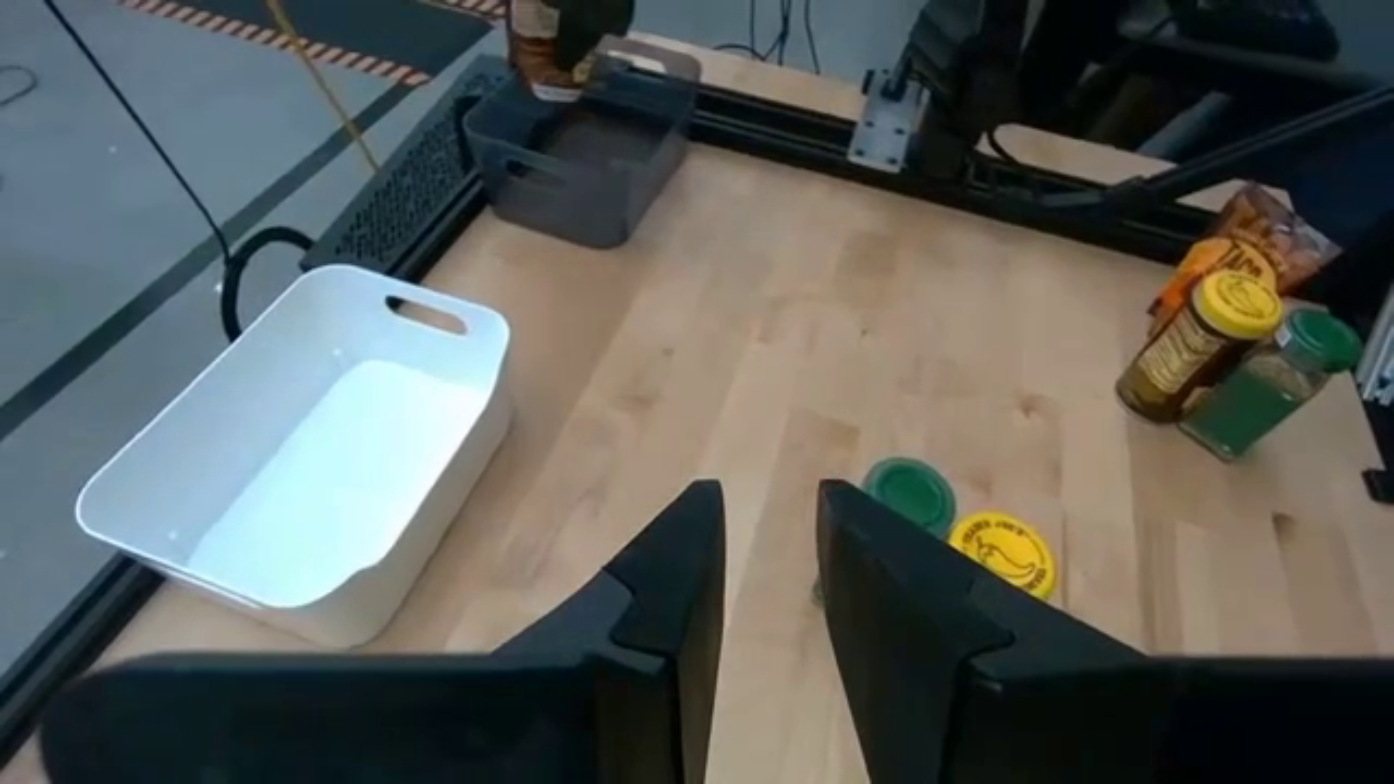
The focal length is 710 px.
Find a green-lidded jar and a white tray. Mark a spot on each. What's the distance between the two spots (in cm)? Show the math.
Green-lidded jar: at (1310, 351), depth ≈ 42.7 cm
White tray: at (284, 493), depth ≈ 41.9 cm
Difference across the image ≈ 62.8 cm
Depth difference = 42.7 - 41.9 = 0.8 cm
Total distance = √(difference across the image² + depth difference²) = √(62.8² + 0.8²) = 62.8 cm
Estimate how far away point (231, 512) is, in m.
0.408
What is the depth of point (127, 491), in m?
0.344
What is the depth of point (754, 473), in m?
0.459
